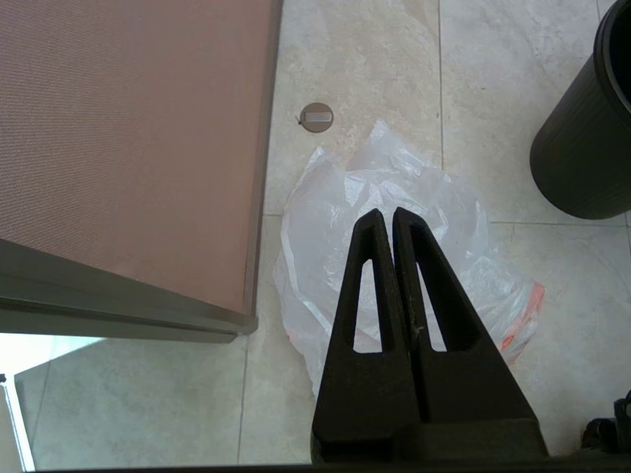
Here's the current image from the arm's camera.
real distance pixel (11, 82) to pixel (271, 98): 24.4 inches
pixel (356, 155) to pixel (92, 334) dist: 20.8 inches
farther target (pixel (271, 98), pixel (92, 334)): pixel (271, 98)
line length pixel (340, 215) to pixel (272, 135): 13.0 inches
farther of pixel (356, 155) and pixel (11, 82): pixel (356, 155)
